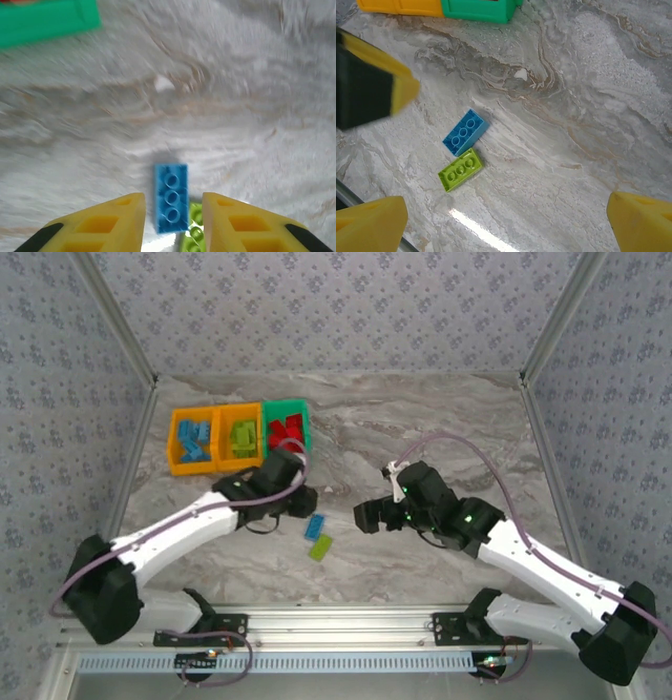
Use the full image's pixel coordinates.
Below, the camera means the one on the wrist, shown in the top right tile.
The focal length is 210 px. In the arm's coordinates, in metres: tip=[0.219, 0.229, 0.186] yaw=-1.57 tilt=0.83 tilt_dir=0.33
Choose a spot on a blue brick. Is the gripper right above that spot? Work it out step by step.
Blue brick: pixel (466, 132)
Spot straight below the gripper: (554, 198)
Error right in the picture ≈ -0.116 m
Error up in the picture ≈ 0.091 m
Picture right, in the arm's axes = (cos(yaw), sin(yaw)) = (cos(-1.57), sin(-1.57)) = (0.001, -1.000)
Picture up, in the arm's axes = (-sin(yaw), cos(yaw)) = (1.000, 0.001)
Move = error right × picture right + error up × picture up = -0.116 × (0.001, -1.000) + 0.091 × (1.000, 0.001) = (0.091, 0.116) m
New position = tip + move = (0.219, 0.229) + (0.091, 0.116) = (0.310, 0.345) m
Length of the move = √(0.091² + 0.116²) = 0.147 m
Lined up (within 0.02 m)? 0.147 ≥ 0.02, so no
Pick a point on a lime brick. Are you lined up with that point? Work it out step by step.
Lime brick: pixel (460, 169)
Spot straight below the gripper: (554, 198)
Error right in the picture ≈ -0.126 m
Error up in the picture ≈ 0.040 m
Picture right, in the arm's axes = (cos(yaw), sin(yaw)) = (cos(-1.57), sin(-1.57)) = (0.001, -1.000)
Picture up, in the arm's axes = (-sin(yaw), cos(yaw)) = (1.000, 0.001)
Move = error right × picture right + error up × picture up = -0.126 × (0.001, -1.000) + 0.040 × (1.000, 0.001) = (0.040, 0.126) m
New position = tip + move = (0.219, 0.229) + (0.040, 0.126) = (0.259, 0.355) m
Length of the move = √(0.040² + 0.126²) = 0.132 m
Lined up (within 0.02 m)? 0.132 ≥ 0.02, so no
